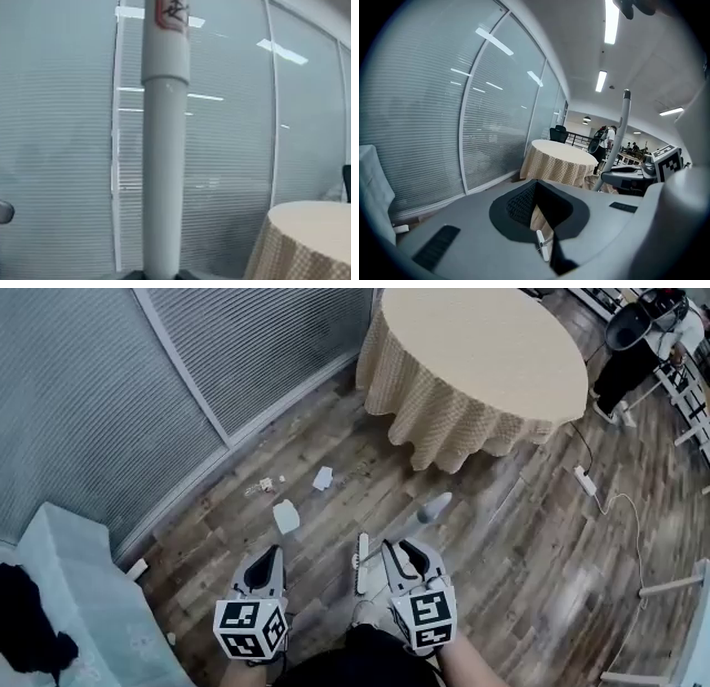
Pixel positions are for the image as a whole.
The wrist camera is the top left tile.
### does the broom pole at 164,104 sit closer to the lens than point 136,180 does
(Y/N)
Y

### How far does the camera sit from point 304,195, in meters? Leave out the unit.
1.381

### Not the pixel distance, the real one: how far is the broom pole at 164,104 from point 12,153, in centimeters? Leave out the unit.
114.4

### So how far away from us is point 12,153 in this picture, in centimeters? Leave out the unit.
81.9

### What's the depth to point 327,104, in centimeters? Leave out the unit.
152.7

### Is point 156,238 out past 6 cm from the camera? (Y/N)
Y

